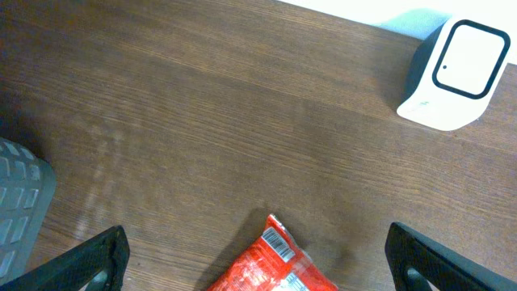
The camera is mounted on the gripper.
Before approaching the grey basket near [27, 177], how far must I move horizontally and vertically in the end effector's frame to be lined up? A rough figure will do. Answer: left 10 inches, down 3 inches
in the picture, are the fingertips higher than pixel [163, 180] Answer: no
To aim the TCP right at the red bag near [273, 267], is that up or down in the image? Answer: down
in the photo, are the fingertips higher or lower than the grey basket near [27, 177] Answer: lower
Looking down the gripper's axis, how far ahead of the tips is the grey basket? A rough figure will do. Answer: roughly 7 inches
